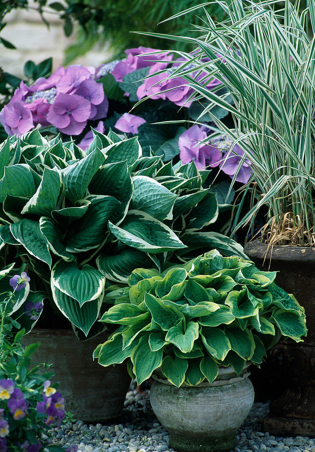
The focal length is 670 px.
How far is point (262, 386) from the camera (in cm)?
164.4
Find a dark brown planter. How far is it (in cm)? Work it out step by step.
Location: (81, 374)
Opposite edges: (37, 329), (120, 414)
Size in pixels = sqrt((120 - 37)^2 + (414 - 329)^2) = 119 px
Physical size ≈ 25.1 cm
Depth = focal length * physical size / size in pixels = 670 * 25.1 / 119 = 141.3 cm
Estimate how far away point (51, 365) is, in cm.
136.0
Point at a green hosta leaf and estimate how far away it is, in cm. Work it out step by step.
Location: (145, 234)
Opposite edges: (109, 222), (185, 245)
Size in pixels = sqrt((185 - 109)^2 + (245 - 222)^2) = 79 px
Physical size ≈ 16.2 cm
Depth = focal length * physical size / size in pixels = 670 * 16.2 / 79 = 137.4 cm
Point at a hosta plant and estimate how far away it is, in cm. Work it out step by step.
Location: (198, 319)
Opposite edges: (95, 349), (297, 304)
Size in pixels = sqrt((297 - 95)^2 + (349 - 304)^2) = 207 px
Physical size ≈ 38.9 cm
Depth = focal length * physical size / size in pixels = 670 * 38.9 / 207 = 125.9 cm
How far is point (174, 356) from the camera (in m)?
1.249
